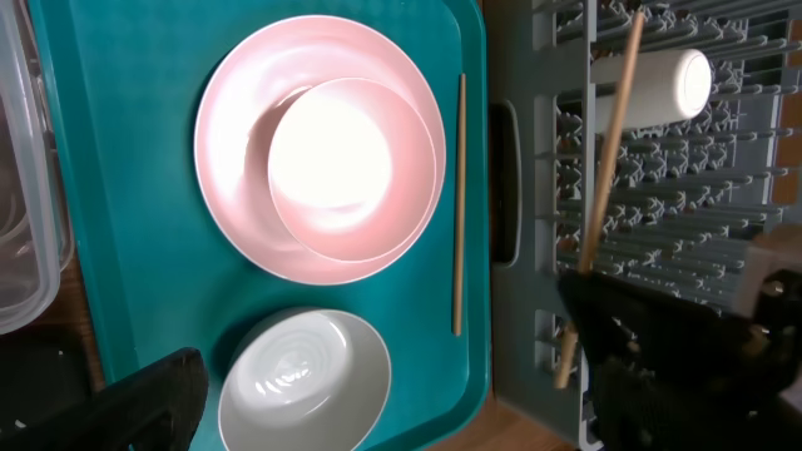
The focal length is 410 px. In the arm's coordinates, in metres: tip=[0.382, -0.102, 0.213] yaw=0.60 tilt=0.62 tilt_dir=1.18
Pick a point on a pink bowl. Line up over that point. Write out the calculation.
Pink bowl: at (352, 171)
Going straight down, the gripper lands at: (243, 242)
Error right in the picture: about 0.083 m
Error up in the picture: about 0.046 m
Picture right, in the arm's axes = (cos(yaw), sin(yaw)) = (cos(0.60), sin(0.60)) = (0.825, 0.565)
Picture up, in the arm's axes = (-sin(yaw), cos(yaw)) = (-0.565, 0.825)
Move = error right * picture right + error up * picture up = 0.083 * (0.825, 0.565) + 0.046 * (-0.565, 0.825) = (0.042, 0.085) m
Target = tip + move = (0.382, -0.102) + (0.042, 0.085) = (0.424, -0.017) m
Distance to move = sqrt(0.042^2 + 0.085^2) = 0.095 m
Lined up before moving (within 0.02 m)? 0.095 >= 0.02, so no
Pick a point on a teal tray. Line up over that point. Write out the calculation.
Teal tray: at (132, 50)
Going straight down, the gripper lands at: (243, 242)
Error right in the picture: about -0.056 m
Error up in the picture: about 0.115 m
Picture right, in the arm's axes = (cos(yaw), sin(yaw)) = (cos(0.60), sin(0.60)) = (0.825, 0.565)
Picture up, in the arm's axes = (-sin(yaw), cos(yaw)) = (-0.565, 0.825)
Move = error right * picture right + error up * picture up = -0.056 * (0.825, 0.565) + 0.115 * (-0.565, 0.825) = (-0.111, 0.063) m
Target = tip + move = (0.382, -0.102) + (-0.111, 0.063) = (0.271, -0.039) m
Distance to move = sqrt((-0.111)^2 + 0.063^2) = 0.128 m
Lined up before moving (within 0.02 m)? 0.128 >= 0.02, so no
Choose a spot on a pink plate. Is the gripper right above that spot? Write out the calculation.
Pink plate: at (307, 50)
Going straight down, the gripper lands at: (243, 242)
Error right in the picture: about 0.047 m
Error up in the picture: about 0.129 m
Picture right, in the arm's axes = (cos(yaw), sin(yaw)) = (cos(0.60), sin(0.60)) = (0.825, 0.565)
Picture up, in the arm's axes = (-sin(yaw), cos(yaw)) = (-0.565, 0.825)
Move = error right * picture right + error up * picture up = 0.047 * (0.825, 0.565) + 0.129 * (-0.565, 0.825) = (-0.034, 0.133) m
Target = tip + move = (0.382, -0.102) + (-0.034, 0.133) = (0.348, 0.031) m
Distance to move = sqrt((-0.034)^2 + 0.133^2) = 0.137 m
Lined up (within 0.02 m)? 0.137 >= 0.02, so no
